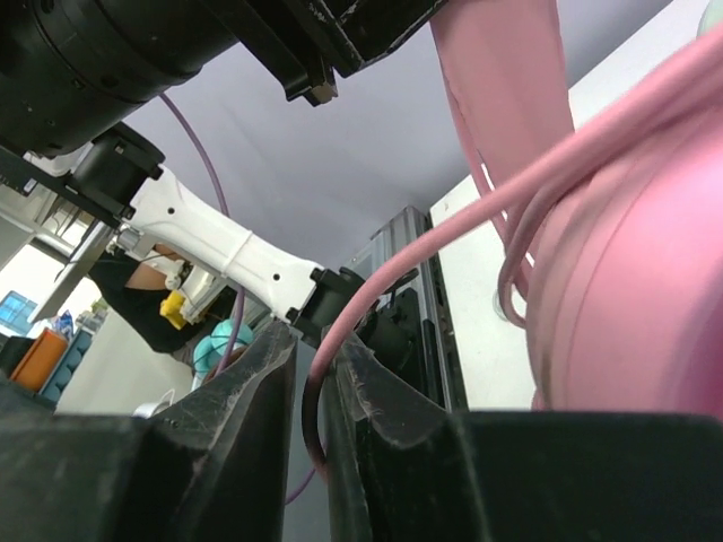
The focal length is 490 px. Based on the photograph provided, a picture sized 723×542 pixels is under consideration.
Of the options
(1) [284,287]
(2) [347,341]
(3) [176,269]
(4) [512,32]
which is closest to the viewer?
(2) [347,341]

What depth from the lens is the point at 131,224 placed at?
0.450m

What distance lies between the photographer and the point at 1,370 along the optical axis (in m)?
2.090

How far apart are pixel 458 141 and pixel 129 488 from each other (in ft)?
2.379

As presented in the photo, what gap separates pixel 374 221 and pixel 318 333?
1.162 feet

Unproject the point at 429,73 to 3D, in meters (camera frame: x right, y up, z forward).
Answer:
(0.088, 0.259, 0.654)

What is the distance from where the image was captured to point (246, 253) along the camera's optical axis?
48.0cm

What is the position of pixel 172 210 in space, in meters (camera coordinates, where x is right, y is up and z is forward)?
(-0.184, 0.059, 0.462)

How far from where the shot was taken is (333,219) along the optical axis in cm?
80.3

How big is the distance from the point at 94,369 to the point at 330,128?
2083 mm

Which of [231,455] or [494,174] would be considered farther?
[494,174]

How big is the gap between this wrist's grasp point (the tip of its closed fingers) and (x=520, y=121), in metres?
0.113

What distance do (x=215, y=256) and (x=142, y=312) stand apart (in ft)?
4.220

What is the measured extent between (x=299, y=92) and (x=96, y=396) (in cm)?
245.3

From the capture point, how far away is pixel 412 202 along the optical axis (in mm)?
780

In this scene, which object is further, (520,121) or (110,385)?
(110,385)

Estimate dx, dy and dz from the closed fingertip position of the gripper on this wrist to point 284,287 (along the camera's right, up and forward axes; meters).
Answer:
(-0.061, 0.002, 0.337)

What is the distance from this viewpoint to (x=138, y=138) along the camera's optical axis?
1.491 ft

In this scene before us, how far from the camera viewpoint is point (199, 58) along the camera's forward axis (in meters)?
0.169

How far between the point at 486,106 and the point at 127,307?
1.626m

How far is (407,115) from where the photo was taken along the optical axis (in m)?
0.690

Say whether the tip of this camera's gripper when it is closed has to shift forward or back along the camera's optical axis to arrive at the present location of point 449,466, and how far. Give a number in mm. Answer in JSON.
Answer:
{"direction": "back", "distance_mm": 109}

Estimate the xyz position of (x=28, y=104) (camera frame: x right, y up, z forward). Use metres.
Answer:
(-0.125, 0.063, 0.172)

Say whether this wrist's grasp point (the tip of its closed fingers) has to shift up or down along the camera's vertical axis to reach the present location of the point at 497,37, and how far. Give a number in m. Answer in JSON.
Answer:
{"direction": "up", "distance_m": 0.101}

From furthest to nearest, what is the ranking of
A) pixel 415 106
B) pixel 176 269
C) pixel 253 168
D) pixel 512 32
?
1. pixel 176 269
2. pixel 253 168
3. pixel 415 106
4. pixel 512 32

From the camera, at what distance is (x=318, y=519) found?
52.2cm
